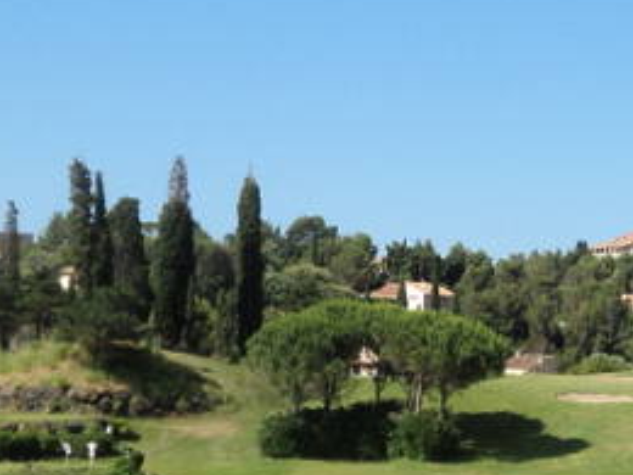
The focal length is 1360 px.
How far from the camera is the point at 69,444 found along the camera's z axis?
79.5m

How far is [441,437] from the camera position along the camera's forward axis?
7641 centimetres

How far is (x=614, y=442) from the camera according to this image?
249ft

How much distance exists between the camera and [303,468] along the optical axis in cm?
7405

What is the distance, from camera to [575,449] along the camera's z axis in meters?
75.9

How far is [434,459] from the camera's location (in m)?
76.2

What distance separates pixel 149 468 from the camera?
76.8 m

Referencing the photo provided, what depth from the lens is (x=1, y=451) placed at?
3071 inches

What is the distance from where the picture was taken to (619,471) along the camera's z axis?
70.5 m
